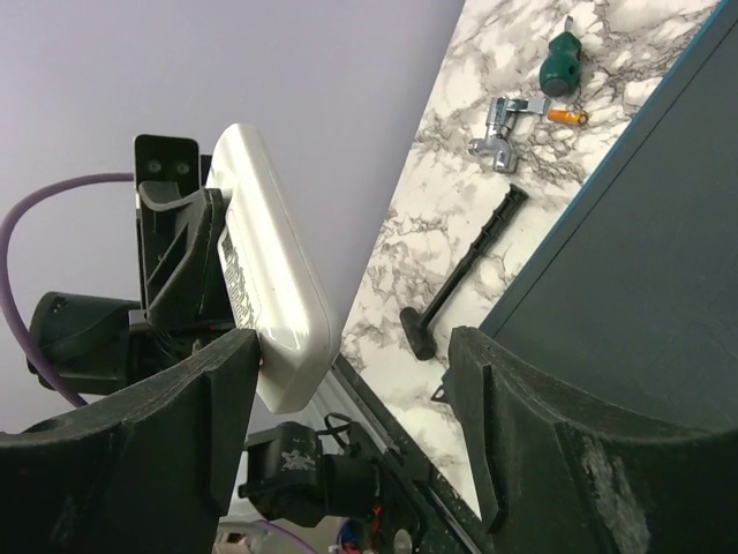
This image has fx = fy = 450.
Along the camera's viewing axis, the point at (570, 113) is 40 centimetres out.
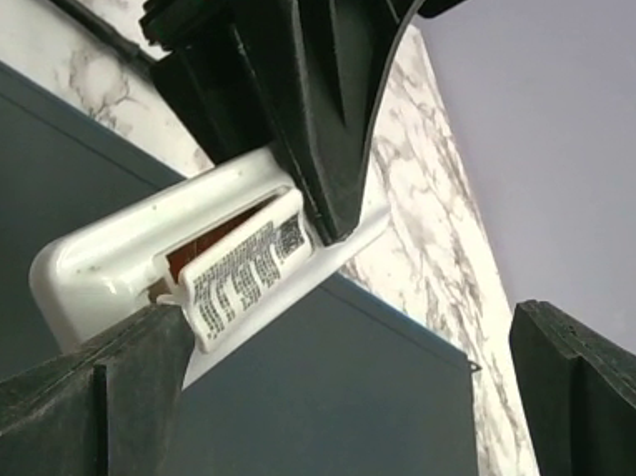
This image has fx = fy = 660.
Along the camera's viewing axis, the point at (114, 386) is 11 centimetres out.
